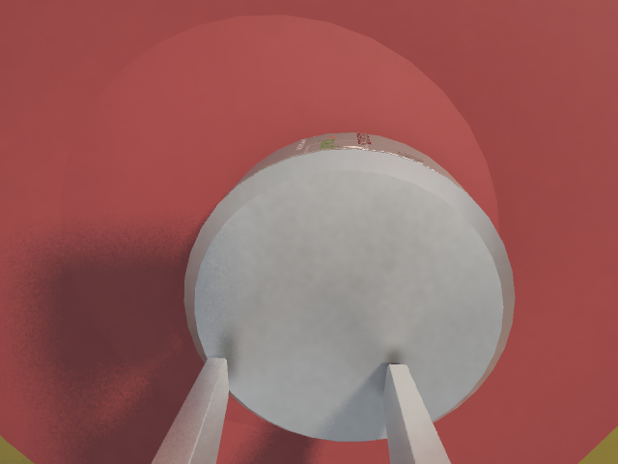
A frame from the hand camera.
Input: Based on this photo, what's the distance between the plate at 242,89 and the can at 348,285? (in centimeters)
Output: They're about 6.4 cm apart.
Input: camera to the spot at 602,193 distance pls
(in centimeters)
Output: Roughly 12.8 cm from the viewpoint.
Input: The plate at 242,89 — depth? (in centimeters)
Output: I'd estimate 13.3 cm.
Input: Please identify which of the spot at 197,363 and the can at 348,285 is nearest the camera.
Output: the can at 348,285
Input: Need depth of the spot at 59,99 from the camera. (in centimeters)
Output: 13.6 cm or so.
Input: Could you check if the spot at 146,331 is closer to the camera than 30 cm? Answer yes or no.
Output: yes
